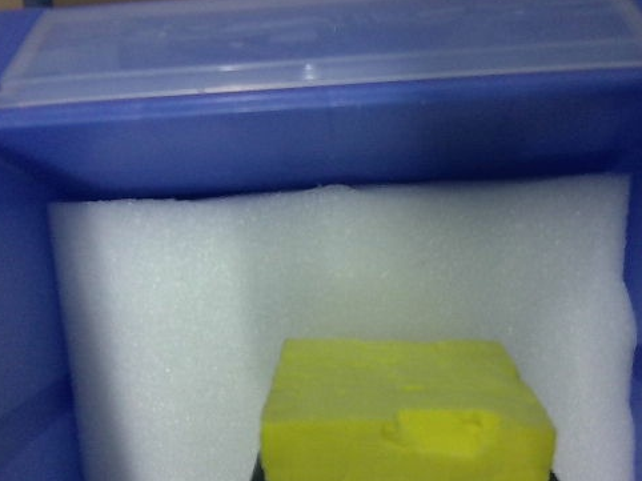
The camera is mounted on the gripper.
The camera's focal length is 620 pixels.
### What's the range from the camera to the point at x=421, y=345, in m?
0.166

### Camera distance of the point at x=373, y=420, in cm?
12.4

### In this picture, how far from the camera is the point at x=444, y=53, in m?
0.143

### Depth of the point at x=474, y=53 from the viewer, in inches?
5.6

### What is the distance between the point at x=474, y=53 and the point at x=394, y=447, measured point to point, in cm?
9.0

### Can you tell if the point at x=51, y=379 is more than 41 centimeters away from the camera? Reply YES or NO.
NO

